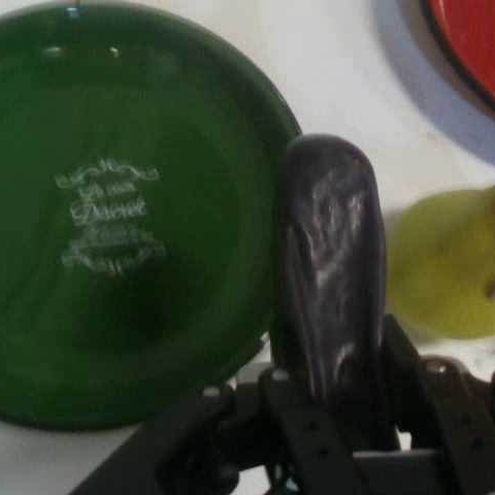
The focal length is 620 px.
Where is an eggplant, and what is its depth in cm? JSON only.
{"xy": [329, 268], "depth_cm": 16.6}
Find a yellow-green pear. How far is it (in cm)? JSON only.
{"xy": [458, 263], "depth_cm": 27.6}
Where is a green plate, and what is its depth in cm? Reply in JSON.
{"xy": [26, 310], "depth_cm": 31.3}
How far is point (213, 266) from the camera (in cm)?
32.7
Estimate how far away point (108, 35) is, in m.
0.34
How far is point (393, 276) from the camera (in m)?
0.30
